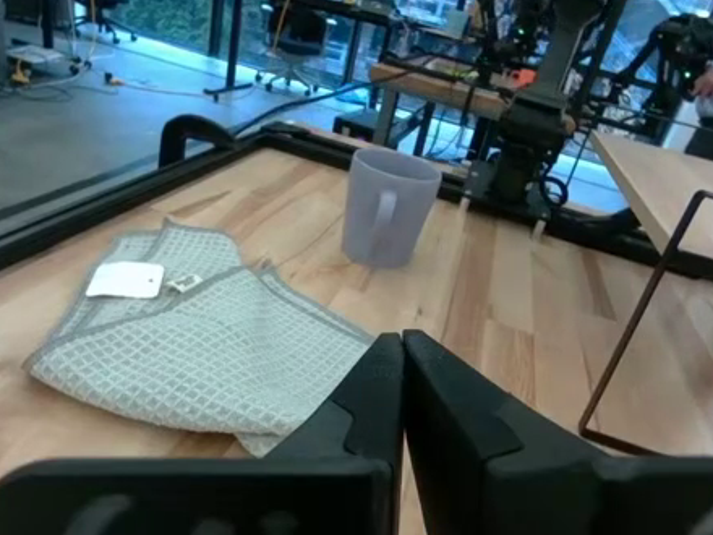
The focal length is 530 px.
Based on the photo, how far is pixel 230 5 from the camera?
15.082 ft

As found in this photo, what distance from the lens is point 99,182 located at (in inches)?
105.21

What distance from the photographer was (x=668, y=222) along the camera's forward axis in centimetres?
34.2

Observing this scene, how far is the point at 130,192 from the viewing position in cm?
52.2

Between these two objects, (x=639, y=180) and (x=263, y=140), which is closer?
(x=639, y=180)

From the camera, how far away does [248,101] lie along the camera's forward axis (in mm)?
4667

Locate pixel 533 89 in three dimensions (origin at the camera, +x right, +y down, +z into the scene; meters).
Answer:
(0.236, -0.237, 0.699)

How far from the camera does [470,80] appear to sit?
6.749 ft

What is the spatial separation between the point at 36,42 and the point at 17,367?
17.418 feet

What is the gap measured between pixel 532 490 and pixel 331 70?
4994 mm

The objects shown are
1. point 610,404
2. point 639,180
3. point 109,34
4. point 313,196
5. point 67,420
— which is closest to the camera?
point 67,420

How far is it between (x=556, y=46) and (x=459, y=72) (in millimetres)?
1475

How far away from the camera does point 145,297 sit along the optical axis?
1.232ft

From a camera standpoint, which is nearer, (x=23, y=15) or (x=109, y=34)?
(x=23, y=15)

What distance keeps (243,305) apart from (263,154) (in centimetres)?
42.6

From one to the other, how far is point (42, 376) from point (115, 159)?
3.030 m

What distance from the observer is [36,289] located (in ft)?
1.231

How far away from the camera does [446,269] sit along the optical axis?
556 mm

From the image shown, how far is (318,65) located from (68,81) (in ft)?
6.793

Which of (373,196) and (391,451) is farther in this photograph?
(373,196)

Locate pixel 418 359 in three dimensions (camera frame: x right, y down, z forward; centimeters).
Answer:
(1.1, 1.6, 9.0)

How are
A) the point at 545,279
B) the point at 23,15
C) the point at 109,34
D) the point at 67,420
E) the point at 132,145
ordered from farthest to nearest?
the point at 109,34 > the point at 23,15 > the point at 132,145 > the point at 545,279 > the point at 67,420

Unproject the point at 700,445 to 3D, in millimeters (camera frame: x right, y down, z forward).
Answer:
(254, 131, 388)
